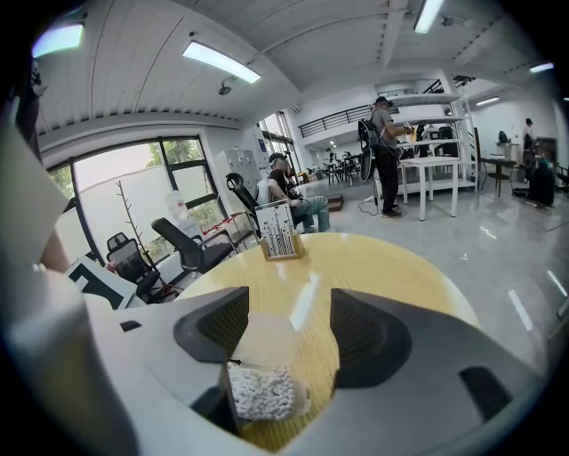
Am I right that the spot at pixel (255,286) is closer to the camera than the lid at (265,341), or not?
no
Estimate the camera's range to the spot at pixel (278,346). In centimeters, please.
14.5 centimeters
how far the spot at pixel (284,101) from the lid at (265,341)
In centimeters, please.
385.4 centimeters
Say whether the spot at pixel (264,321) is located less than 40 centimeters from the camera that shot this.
yes
